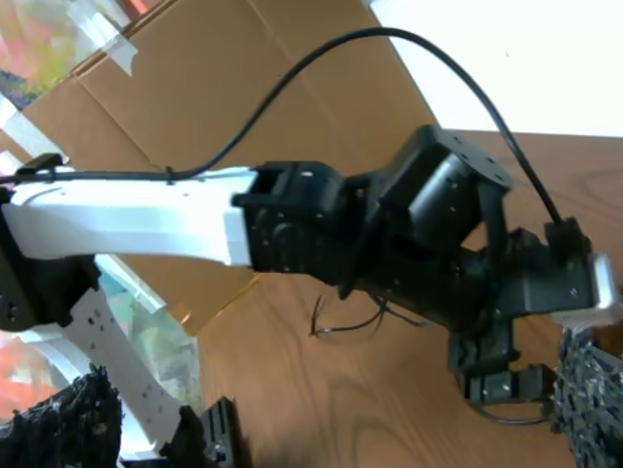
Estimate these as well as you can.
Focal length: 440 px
Which of pixel 217,57 and pixel 104,435 is at the greater distance from the camera?
(A) pixel 104,435
(B) pixel 217,57
B
Does pixel 372,138 fall at a range of less than 68 cm from the camera?
(A) No
(B) Yes
A
Given pixel 191,221 and pixel 225,318, return the one farther from the camera.
(A) pixel 225,318
(B) pixel 191,221
A
What's the depth to pixel 63,202?
(A) 120 cm
(B) 30 cm
(C) 61 cm
(D) 15 cm
B
From this vantage point, how far off is pixel 153,288?
(A) 57 cm
(B) 104 cm
(C) 17 cm
(D) 31 cm
B
